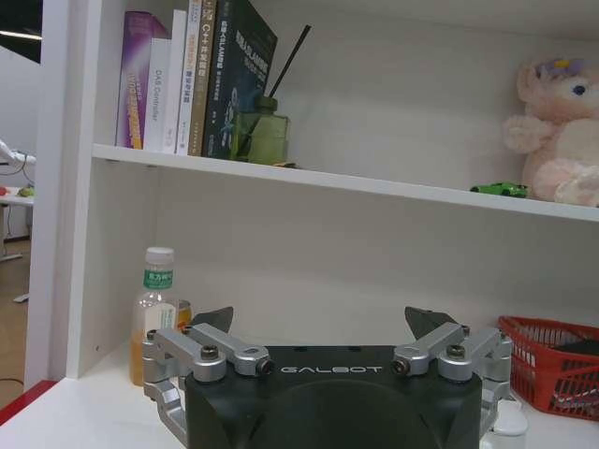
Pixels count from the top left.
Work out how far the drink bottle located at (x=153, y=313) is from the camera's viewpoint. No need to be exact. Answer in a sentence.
The estimated depth of the drink bottle located at (x=153, y=313) from the camera is 535 millimeters.
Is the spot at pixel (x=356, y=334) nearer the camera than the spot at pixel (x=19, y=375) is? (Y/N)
Y
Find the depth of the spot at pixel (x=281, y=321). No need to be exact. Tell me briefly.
The depth of the spot at pixel (x=281, y=321) is 776 millimeters.
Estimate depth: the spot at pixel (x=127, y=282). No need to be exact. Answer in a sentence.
Along the camera's viewing axis, the spot at pixel (x=127, y=282) is 669 millimeters out.
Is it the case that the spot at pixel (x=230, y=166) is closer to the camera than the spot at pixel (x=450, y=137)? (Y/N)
Y
